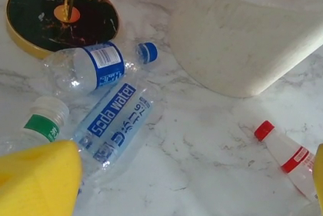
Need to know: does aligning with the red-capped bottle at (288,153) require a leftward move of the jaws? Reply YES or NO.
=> NO
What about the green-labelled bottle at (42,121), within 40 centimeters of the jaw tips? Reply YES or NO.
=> YES
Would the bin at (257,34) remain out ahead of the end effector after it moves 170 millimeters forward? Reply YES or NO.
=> YES
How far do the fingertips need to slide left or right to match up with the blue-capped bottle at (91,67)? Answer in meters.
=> left: 0.128 meters
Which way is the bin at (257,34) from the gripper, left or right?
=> right
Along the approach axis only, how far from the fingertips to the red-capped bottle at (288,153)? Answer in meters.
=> 0.251 meters
